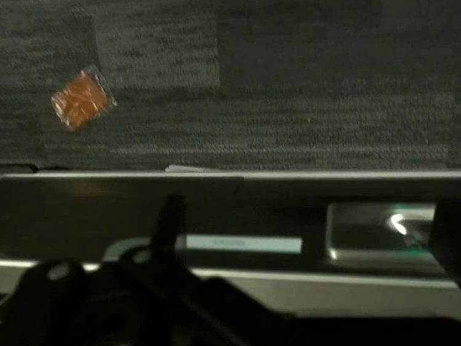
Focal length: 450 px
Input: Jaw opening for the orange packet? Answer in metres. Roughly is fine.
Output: Approx. 0.1 meters
